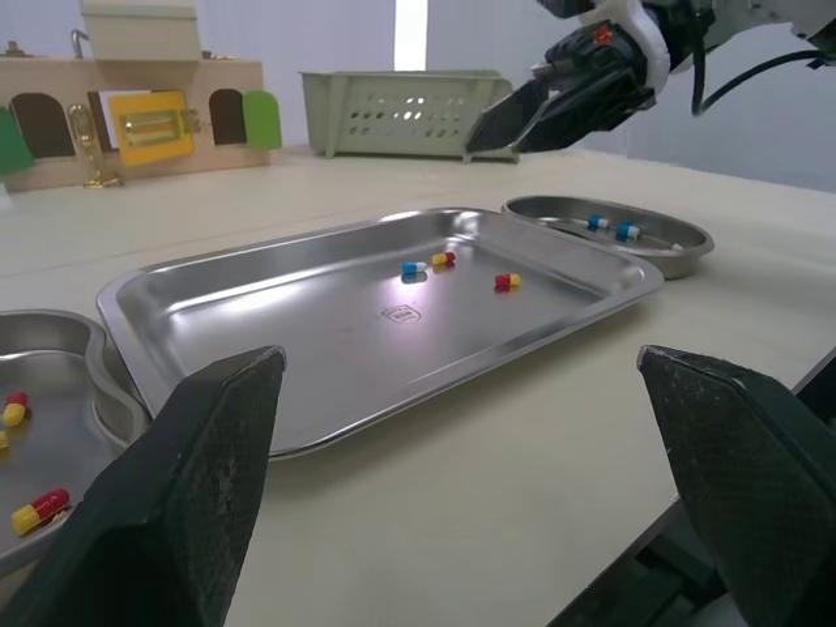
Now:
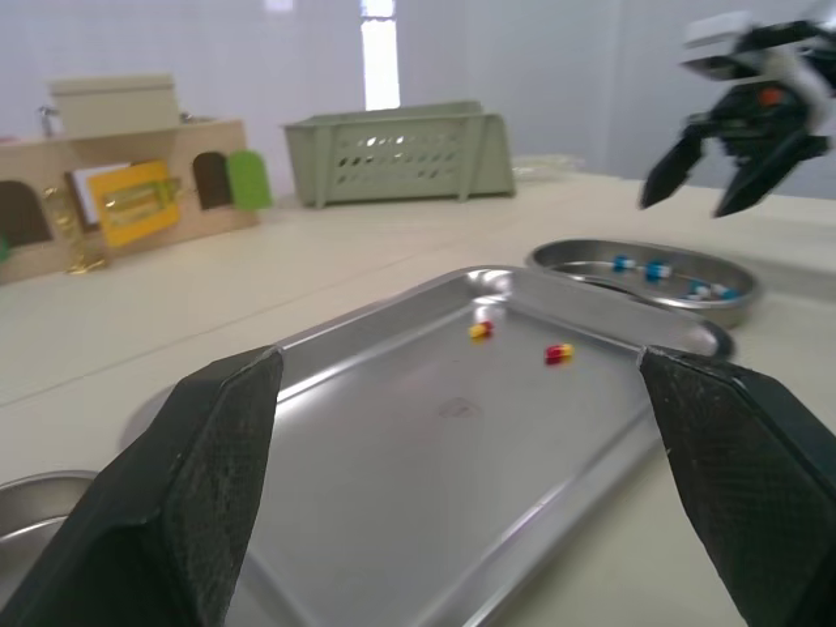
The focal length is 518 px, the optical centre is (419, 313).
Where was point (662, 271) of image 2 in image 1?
[630, 230]
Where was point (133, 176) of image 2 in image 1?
[153, 103]
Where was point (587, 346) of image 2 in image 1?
[537, 280]
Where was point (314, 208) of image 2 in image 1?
[324, 156]
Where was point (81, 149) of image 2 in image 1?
[107, 72]
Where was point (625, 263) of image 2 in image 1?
[598, 222]
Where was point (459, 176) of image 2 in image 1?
[464, 138]
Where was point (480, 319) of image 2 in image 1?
[445, 251]
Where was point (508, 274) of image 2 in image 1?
[478, 216]
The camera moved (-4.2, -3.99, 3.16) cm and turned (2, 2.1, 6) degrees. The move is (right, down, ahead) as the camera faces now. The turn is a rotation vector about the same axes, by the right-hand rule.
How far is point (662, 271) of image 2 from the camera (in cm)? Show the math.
Same point in image 1: (630, 230)
Lens distortion: small
Corrected for the turn = (630, 230) rotated by (-2, -2.1, -6) degrees = (598, 229)
Disparity in x = 598 − 662 = -64 px
Pixels from centre = 598 − 419 = 179 px
Depth = (focal length × move right − pixels from centre × move ahead) / disparity = (518 × (-4.2) − 179 × 3.16) / (-64) = (-2175.6 − 565.64) / (-64) = -2741.24 / (-64) = 42.8 cm
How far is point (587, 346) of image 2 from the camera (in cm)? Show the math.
Same point in image 1: (537, 280)
Lens distortion: small
Corrected for the turn = (537, 280) rotated by (-2, -2.1, -6) degrees = (514, 287)
Disparity in x = 514 − 587 = -73 px
Pixels from centre = 514 − 419 = 95 px
Depth = (focal length × move right − pixels from centre × move ahead) / disparity = (518 × (-4.2) − 95 × 3.16) / (-73) = (-2175.6 − 300.2) / (-73) = -2475.8 / (-73) = 33.9 cm
